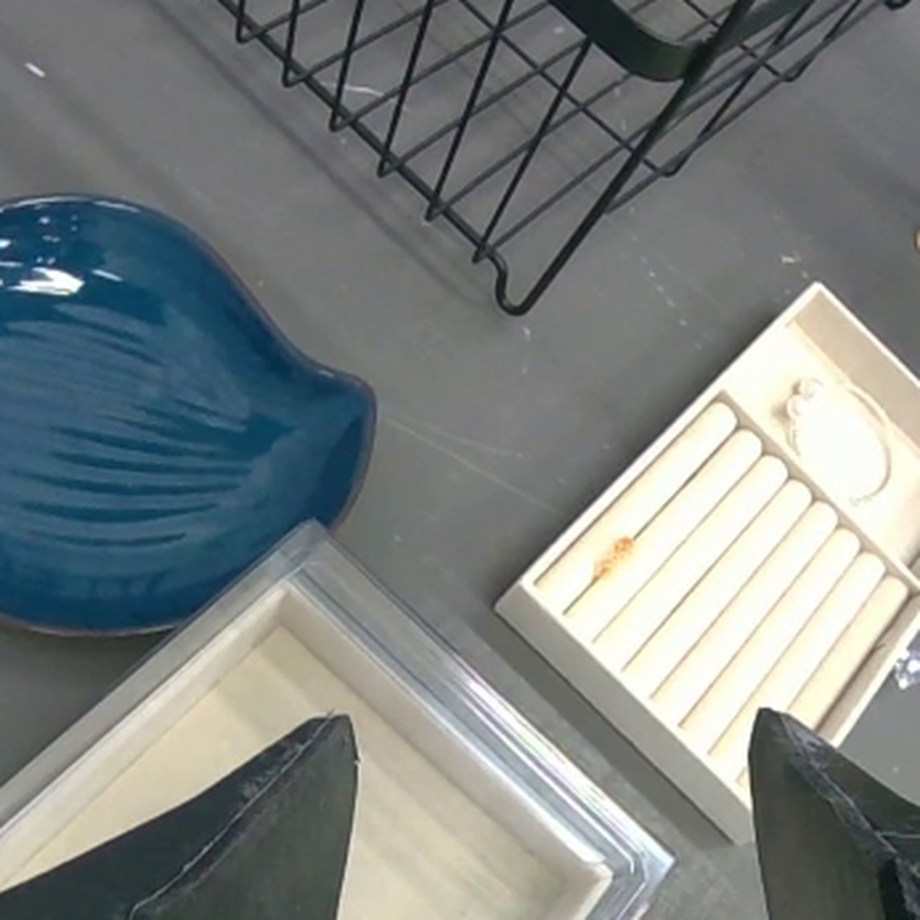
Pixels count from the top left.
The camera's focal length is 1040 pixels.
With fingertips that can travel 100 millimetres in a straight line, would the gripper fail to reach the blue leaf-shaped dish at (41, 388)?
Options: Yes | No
Yes
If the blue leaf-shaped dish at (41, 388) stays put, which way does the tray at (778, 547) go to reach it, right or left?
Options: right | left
left
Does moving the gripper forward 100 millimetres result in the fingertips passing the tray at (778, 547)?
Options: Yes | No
No
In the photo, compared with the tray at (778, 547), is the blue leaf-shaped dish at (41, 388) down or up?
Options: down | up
up
